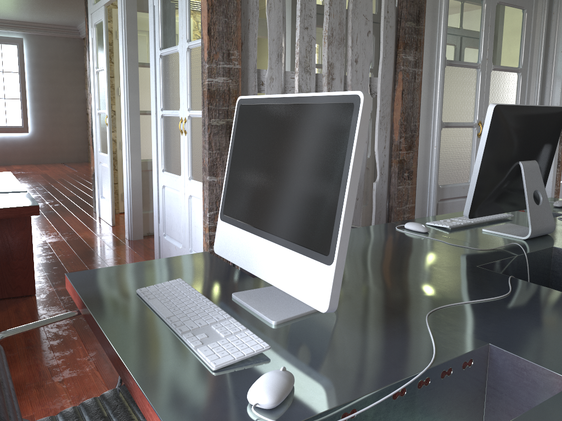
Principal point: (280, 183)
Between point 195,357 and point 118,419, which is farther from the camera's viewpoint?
point 118,419

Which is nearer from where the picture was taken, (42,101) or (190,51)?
(190,51)

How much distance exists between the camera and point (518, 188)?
6.05 ft

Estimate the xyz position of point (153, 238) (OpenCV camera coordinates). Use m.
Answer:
(-1.19, 0.52, 4.54)

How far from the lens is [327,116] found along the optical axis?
0.96m

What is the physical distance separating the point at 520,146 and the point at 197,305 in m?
1.31

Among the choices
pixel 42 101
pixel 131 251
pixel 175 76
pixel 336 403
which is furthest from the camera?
pixel 42 101

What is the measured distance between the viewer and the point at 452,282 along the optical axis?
1.30 metres

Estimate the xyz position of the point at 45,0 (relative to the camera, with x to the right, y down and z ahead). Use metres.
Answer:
(-3.96, -3.07, 8.17)

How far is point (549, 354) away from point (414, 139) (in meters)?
2.26

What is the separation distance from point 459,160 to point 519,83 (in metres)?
0.86

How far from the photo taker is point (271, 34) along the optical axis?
2449 millimetres

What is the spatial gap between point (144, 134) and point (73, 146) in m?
7.46

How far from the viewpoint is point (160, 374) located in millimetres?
824

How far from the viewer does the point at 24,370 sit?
222cm

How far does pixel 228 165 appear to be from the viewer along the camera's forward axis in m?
1.27

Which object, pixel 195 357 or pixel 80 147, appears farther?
pixel 80 147

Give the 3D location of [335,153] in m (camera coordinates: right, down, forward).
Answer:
(0.10, -0.06, 0.93)

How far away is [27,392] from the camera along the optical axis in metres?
2.04

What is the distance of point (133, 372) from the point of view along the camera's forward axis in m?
0.83

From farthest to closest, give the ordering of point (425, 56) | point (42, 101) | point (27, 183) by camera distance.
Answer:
point (42, 101) → point (27, 183) → point (425, 56)

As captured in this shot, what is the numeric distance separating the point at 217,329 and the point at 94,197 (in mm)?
5114

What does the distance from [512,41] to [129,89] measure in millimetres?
3132
